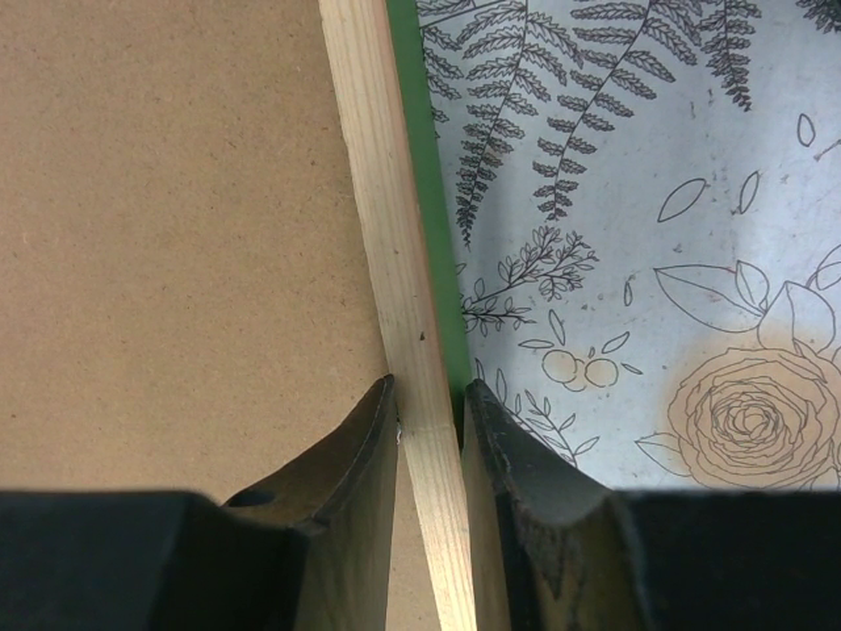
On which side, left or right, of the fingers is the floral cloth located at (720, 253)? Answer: right
